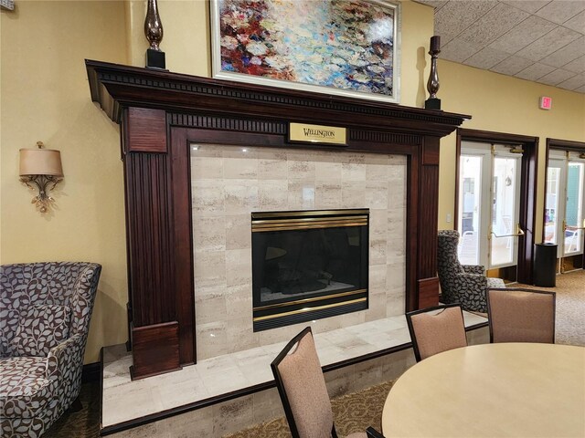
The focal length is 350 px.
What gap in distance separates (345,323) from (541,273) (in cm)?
389

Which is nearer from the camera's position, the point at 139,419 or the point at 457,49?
the point at 139,419

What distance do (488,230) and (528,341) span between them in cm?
320

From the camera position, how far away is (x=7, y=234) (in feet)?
8.30

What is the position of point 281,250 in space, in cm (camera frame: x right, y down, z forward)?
(-9, 26, 291)

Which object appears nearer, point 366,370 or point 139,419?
point 139,419

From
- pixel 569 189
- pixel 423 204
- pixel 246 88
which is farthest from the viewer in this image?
pixel 569 189

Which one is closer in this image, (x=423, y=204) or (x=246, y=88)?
(x=246, y=88)

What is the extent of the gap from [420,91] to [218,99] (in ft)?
6.79

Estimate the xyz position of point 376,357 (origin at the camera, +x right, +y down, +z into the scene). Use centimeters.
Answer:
(63, 104, 264)

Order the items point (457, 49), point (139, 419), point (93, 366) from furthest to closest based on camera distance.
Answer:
point (457, 49) > point (93, 366) > point (139, 419)

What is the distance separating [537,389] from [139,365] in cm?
220

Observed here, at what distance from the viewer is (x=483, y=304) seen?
3.69 m

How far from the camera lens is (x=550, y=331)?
2.17m

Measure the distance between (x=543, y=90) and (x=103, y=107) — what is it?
19.6 ft

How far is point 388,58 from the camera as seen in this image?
3.14 m

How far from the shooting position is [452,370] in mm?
1570

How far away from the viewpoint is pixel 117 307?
2.90m

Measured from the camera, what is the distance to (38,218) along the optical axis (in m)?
2.61

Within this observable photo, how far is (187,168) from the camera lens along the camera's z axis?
2414 millimetres

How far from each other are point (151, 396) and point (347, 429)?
1.22 m

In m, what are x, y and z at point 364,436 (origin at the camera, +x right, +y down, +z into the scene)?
(0.33, 0.99, 1.59)

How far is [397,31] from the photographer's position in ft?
10.4
